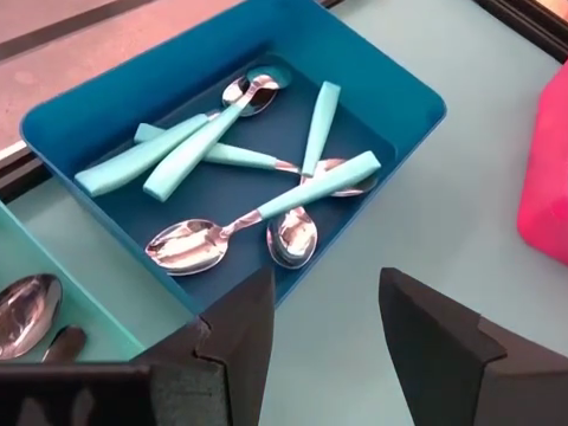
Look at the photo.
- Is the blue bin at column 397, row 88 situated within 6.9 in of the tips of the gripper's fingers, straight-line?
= No.
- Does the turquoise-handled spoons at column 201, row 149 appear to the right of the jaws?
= No.
